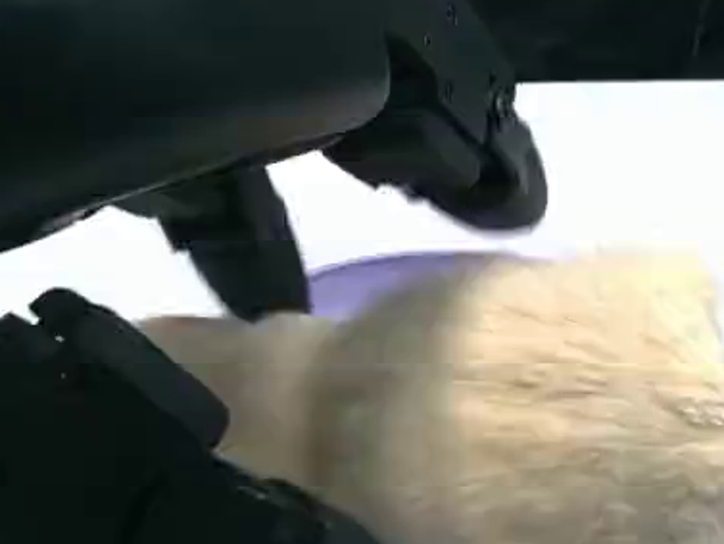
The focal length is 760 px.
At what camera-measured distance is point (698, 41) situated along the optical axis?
755 millimetres

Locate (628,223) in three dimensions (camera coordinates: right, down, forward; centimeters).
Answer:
(13.3, -2.4, 37.2)

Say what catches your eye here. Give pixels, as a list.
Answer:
- towel (548,437)

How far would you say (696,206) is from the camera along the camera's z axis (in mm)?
384

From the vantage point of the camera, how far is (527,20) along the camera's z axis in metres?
0.757

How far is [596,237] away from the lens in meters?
0.362

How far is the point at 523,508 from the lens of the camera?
122 mm

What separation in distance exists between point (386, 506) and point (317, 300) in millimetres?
171

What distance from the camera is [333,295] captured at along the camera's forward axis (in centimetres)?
29.4

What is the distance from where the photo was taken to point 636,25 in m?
0.751

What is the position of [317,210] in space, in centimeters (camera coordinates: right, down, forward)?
(-2.2, -3.1, 39.3)

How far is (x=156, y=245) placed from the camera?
371mm
